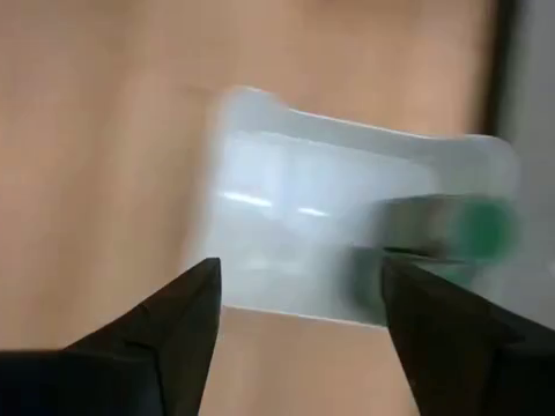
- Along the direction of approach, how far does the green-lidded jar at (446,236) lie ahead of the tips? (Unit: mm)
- roughly 111mm
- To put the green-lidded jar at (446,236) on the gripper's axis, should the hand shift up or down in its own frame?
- down
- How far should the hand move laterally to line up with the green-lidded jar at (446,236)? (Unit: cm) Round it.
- 10cm to the right
